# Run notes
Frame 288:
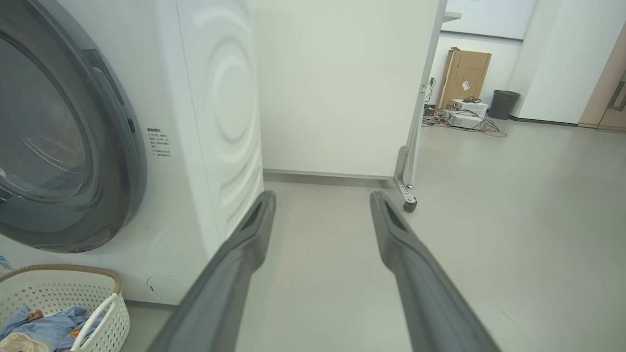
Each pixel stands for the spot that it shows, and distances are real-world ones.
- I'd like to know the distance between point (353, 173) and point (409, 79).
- 44.1 cm.
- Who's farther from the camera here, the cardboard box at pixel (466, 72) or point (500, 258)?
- The cardboard box at pixel (466, 72).
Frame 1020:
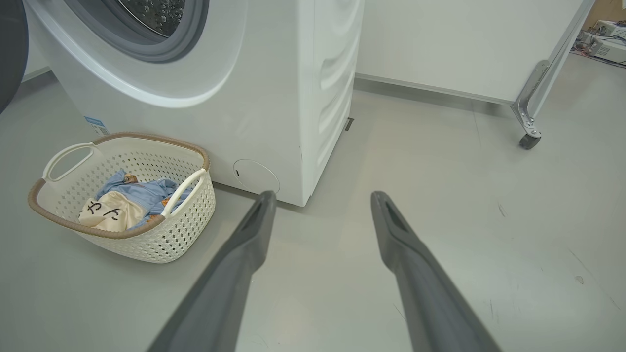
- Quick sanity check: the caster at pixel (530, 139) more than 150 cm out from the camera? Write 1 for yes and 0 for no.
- 0
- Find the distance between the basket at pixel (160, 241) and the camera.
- 40.7 cm.
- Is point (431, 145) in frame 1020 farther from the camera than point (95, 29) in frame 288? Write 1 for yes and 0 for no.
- 1
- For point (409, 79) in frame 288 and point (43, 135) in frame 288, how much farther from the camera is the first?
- 54.7 cm.
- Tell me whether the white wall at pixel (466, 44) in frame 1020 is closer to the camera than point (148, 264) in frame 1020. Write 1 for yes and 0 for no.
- 0
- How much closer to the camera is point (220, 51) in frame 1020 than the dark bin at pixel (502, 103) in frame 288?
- 223.2 cm.
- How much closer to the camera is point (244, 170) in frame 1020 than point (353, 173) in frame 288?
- 60.6 cm.
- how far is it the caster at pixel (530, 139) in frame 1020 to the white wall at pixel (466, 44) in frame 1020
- 37.7 cm.
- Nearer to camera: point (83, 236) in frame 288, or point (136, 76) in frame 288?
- Point (136, 76) in frame 288.
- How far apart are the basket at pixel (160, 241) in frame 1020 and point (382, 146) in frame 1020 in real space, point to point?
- 65.3 cm.
